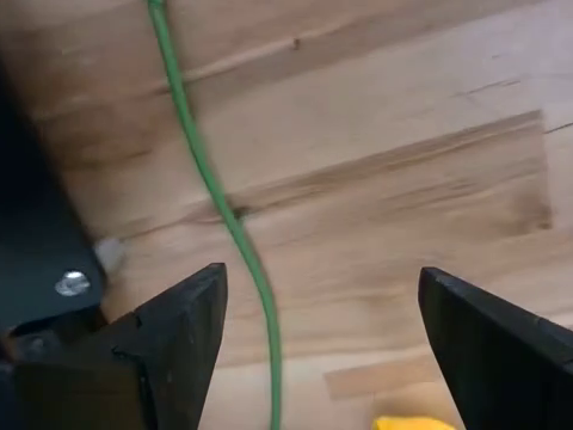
| est. distance the spot at (7,395) to the green stem at (222,204) | 108 millimeters |
| depth at the green stem at (222,204) | 142 millimeters |
| the spot at (65,309) depth value | 136 millimeters |
| lens-to-spot at (566,34) distance | 115 millimeters |
| the spot at (7,395) z distance from camera | 35 millimeters |
| measured distance the spot at (65,309) to the spot at (367,38) | 137 millimeters |
| the spot at (287,385)/the spot at (171,71) farther from lens | the spot at (287,385) |
